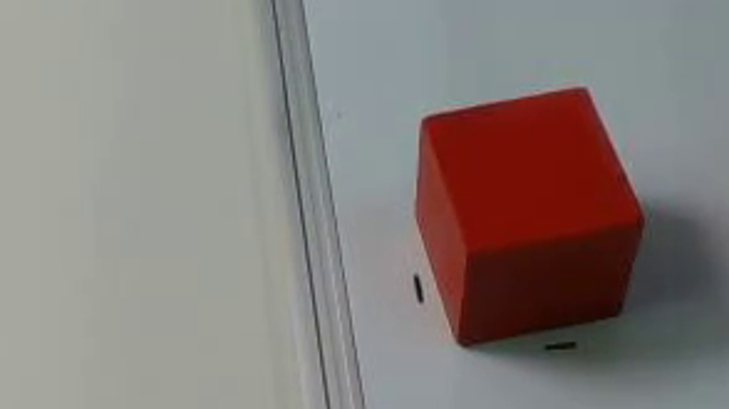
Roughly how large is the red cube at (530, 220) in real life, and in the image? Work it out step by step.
Physical span ≈ 6.5 cm
Edges: (508, 103), (551, 327)
Apparent span = sqrt((551 - 508)^2 + (327 - 103)^2) = 228 px
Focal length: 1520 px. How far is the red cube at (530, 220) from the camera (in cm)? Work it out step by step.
Distance = focal length * physical span / apparent span = 1520 * 6.5 / 228 = 43.3 cm
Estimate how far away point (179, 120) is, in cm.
50.1
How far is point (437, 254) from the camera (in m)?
0.438
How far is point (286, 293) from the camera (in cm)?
45.4
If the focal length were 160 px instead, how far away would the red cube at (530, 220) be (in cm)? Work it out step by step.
Distance = focal length * physical span / apparent span = 160 * 6.5 / 228 = 4.6 cm
